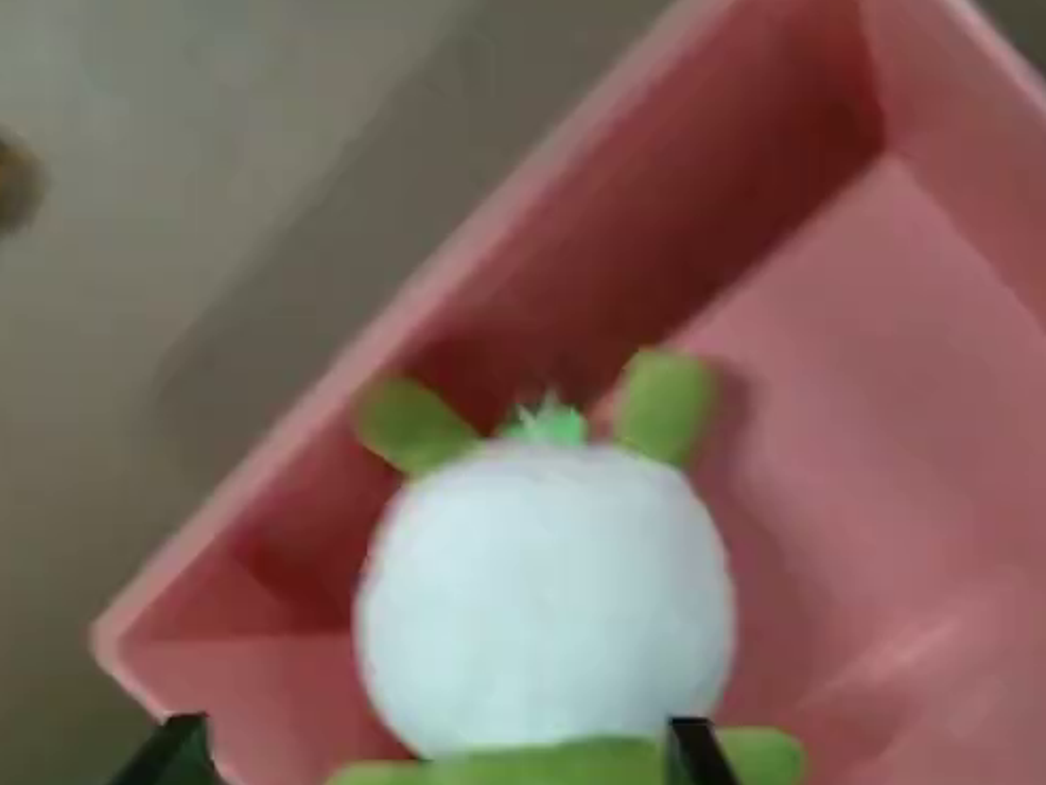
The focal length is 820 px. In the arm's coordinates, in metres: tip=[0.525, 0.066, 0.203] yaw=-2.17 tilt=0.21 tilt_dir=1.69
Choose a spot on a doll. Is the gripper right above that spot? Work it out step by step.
Doll: at (542, 607)
Where the gripper would land: (510, 547)
Gap right in the image ≈ 0.011 m
Gap up in the image ≈ -0.016 m
Image right, in the arm's axes = (cos(yaw), sin(yaw)) = (cos(-2.17), sin(-2.17)) = (-0.564, -0.826)
Image up, in the arm's axes = (-sin(yaw), cos(yaw)) = (0.826, -0.564)
Move = gap right × image right + gap up × image up = 0.011 × (-0.564, -0.826) + (-0.016) × (0.826, -0.564) = (-0.019, 0.000) m
Goal = tip + move = (0.525, 0.066) + (-0.019, 0.000) = (0.506, 0.066) m
Length of the move = √((-0.019)² + 0.000²) = 0.019 m
Lined up (within 0.02 m)? 0.019 < 0.02, so yes
